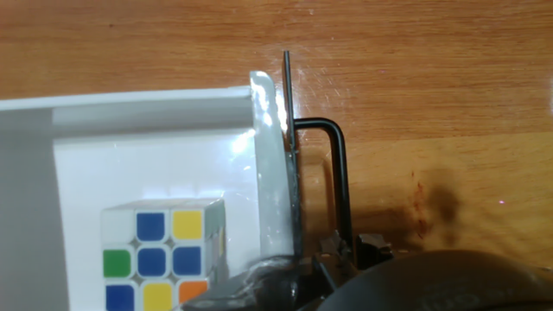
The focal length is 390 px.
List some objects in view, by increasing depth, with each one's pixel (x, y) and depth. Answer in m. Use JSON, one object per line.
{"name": "rubik's cube", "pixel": [159, 255], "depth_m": 0.210}
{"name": "white box", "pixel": [66, 160], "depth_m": 0.273}

